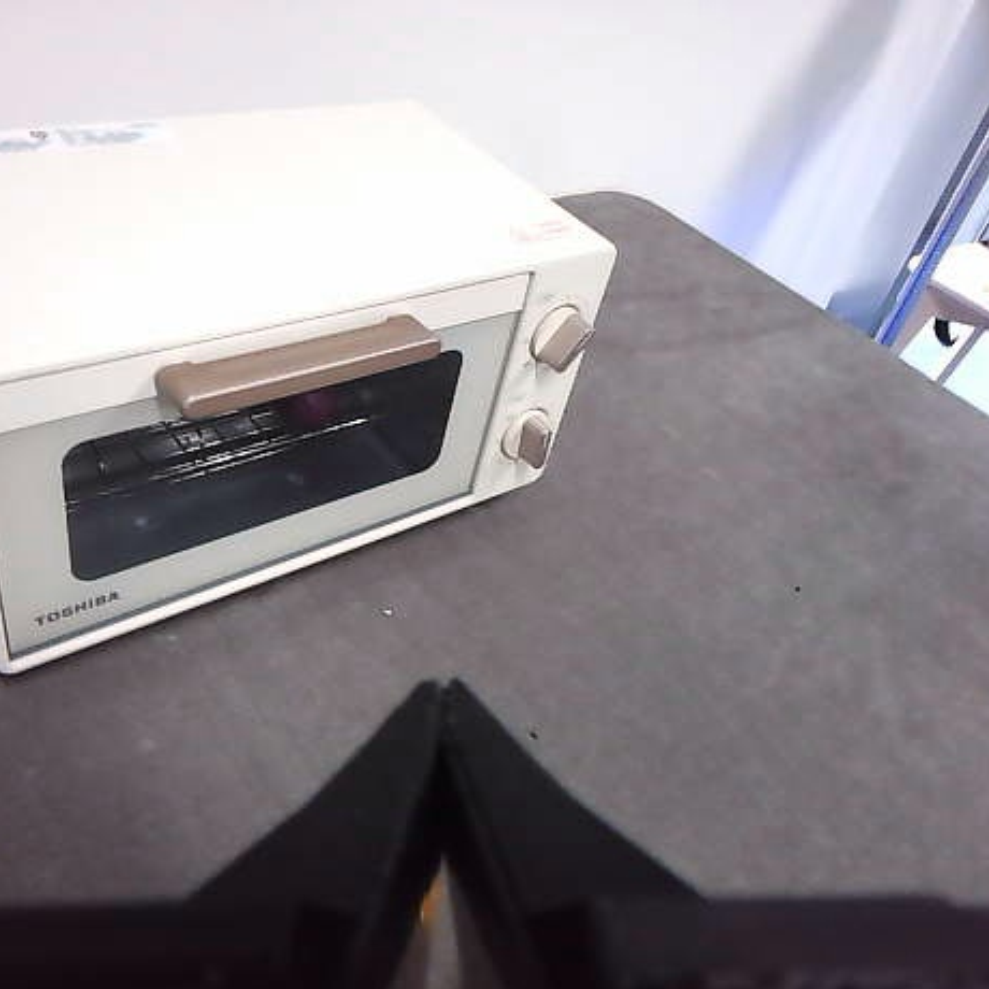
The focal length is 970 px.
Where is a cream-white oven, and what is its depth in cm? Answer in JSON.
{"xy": [177, 360], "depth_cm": 41.5}
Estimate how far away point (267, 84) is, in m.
0.799
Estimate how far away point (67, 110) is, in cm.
71.5
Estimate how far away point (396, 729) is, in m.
0.114
